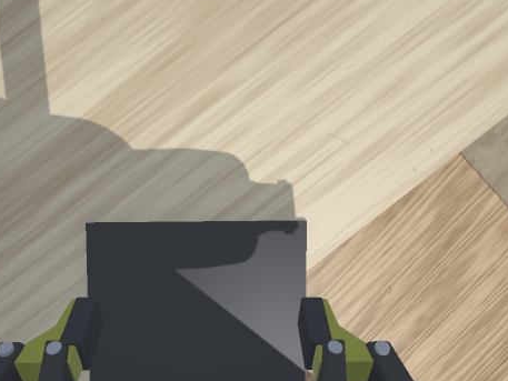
pixel (136, 66) L/R of the jaws: left
pixel (247, 163) left or right of hand: right
pixel (116, 319) L/R of the jaws: left
jaw tip to the tile distance (centimeters): 6
pixel (136, 66) along-axis offset from fingertips (centimeters): 10
